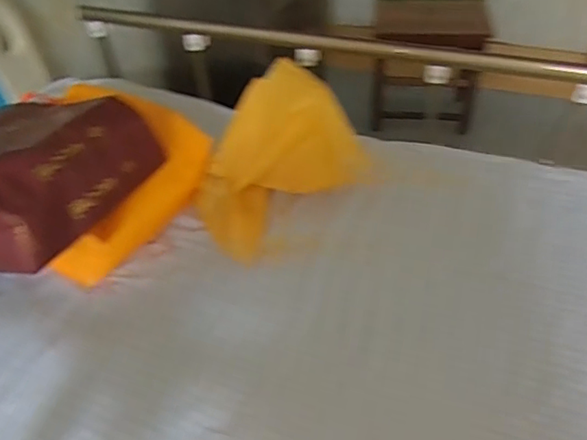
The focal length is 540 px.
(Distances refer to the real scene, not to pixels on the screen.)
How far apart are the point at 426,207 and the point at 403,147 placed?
0.656 feet

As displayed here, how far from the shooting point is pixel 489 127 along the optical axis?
2.105 meters

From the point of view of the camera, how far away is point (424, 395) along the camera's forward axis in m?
0.759

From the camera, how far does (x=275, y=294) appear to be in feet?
2.839

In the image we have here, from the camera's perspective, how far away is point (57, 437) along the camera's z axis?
724 millimetres

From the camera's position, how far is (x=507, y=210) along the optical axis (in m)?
1.016

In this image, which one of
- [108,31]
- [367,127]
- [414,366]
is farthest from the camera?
[367,127]

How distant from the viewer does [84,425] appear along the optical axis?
2.396 feet

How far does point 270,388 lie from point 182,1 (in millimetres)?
1282

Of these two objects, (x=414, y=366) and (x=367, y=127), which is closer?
(x=414, y=366)

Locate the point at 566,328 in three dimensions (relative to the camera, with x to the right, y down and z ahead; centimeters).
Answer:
(40.9, 16.3, 81.6)

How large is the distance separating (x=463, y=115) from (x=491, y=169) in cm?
116.0

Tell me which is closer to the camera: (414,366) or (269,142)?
(414,366)

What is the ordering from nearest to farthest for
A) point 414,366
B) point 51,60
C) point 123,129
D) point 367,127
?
point 414,366 < point 123,129 < point 51,60 < point 367,127

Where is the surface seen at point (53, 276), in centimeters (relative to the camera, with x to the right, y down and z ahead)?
(-42.4, 10.0, 96.2)

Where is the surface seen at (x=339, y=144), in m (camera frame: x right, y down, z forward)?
(0.078, -0.130, 0.935)

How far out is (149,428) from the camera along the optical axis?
0.720 meters

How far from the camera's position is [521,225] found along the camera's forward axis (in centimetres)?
98.7

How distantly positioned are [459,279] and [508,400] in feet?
0.717

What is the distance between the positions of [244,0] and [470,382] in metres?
1.360

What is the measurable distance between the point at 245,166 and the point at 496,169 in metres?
0.512

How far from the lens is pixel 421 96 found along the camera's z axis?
7.287ft

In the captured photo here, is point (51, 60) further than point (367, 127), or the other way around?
point (367, 127)
